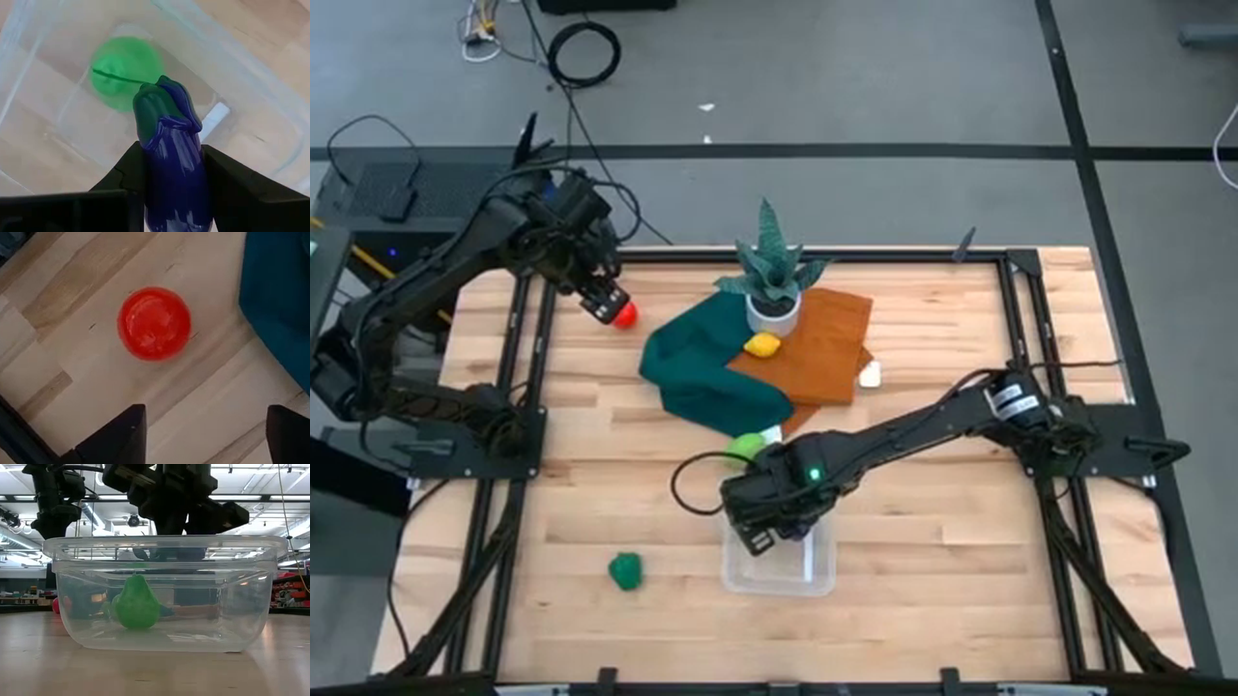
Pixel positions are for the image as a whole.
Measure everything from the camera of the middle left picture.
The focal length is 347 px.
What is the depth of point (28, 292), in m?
0.284
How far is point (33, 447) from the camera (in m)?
0.275
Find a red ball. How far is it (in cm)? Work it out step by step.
Location: (154, 324)
Edge pixels: (154, 287), (154, 360)
Span in the image = 360 - 287 = 73 px
True span ~ 5.3 cm
Depth = focal length * true span / span in the image = 347 * 5.3 / 73 = 25.2 cm
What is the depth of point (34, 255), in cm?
28.1
